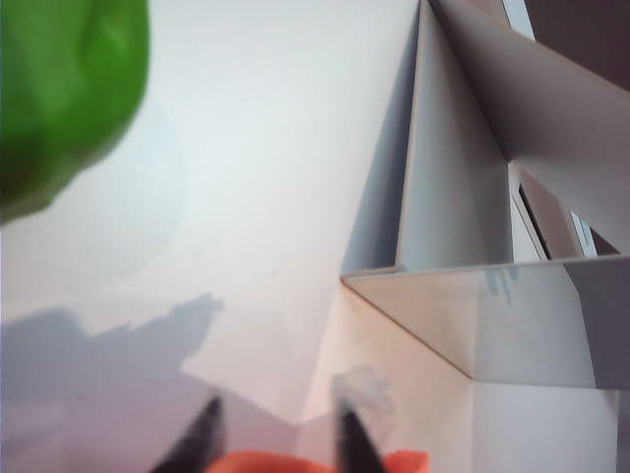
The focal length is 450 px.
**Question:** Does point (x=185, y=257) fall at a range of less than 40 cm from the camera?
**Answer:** Yes.

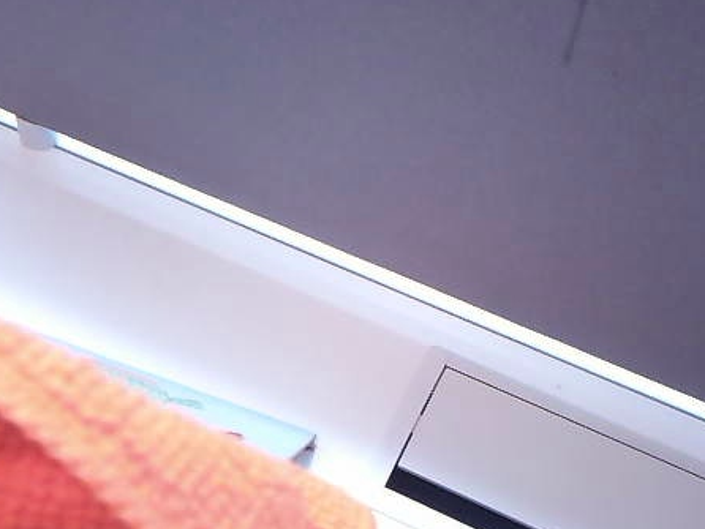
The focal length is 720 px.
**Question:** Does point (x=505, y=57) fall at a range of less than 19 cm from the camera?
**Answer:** No.

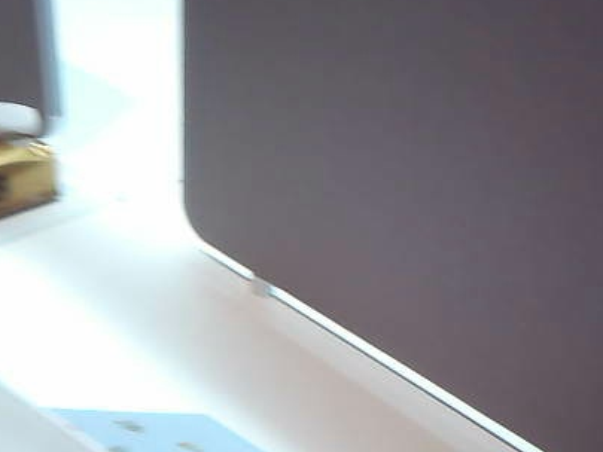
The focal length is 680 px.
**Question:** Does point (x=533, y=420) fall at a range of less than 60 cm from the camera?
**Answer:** Yes.

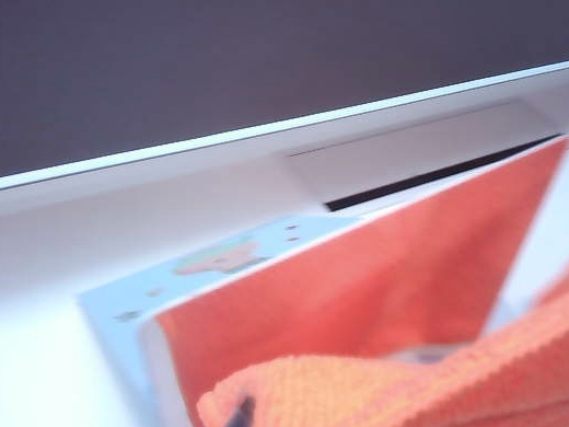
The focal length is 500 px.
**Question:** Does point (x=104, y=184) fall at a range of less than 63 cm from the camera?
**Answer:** Yes.

